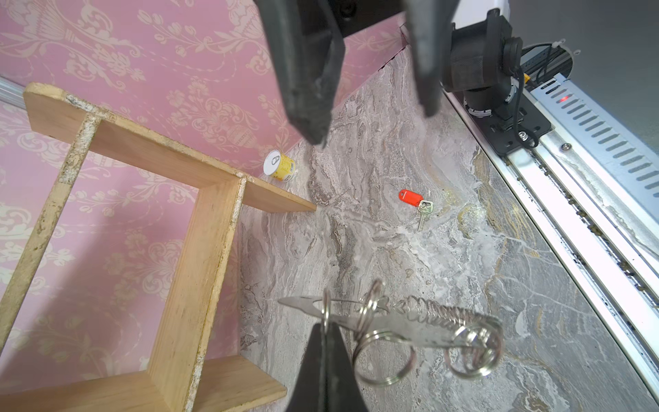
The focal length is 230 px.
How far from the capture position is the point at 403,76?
1.746 ft

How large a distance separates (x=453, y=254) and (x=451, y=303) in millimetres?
69

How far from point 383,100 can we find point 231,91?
0.40 meters

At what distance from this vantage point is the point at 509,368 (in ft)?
0.96

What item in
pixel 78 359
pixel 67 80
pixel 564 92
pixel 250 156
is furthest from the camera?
pixel 250 156

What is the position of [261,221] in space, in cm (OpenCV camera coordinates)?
(-20.6, 5.7, 73.5)

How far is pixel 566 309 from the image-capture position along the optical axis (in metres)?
0.28

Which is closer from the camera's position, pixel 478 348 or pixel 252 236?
pixel 478 348

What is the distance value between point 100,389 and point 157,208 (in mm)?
404

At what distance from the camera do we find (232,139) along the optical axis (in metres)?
0.75

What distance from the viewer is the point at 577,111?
0.32 m

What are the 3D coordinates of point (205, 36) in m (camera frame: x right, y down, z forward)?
(-0.271, -0.347, 0.517)

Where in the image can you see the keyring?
(410, 323)

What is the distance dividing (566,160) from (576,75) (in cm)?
12.4

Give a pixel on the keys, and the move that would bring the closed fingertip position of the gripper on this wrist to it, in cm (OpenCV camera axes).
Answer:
(415, 202), offset (16.6, -5.1, 33.3)

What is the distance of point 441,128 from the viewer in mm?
438

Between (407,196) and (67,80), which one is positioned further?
(67,80)

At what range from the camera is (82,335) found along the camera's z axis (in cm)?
45.3

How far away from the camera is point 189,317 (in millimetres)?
414
